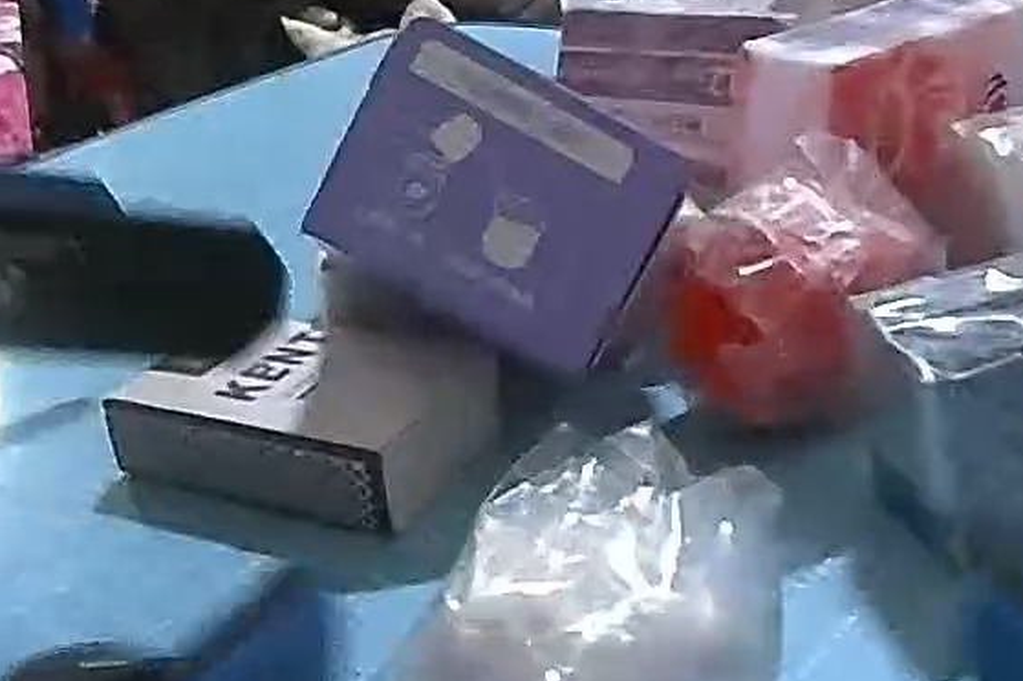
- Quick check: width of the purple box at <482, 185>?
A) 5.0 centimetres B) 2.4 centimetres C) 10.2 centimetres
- A
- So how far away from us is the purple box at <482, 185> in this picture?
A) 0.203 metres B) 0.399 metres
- A
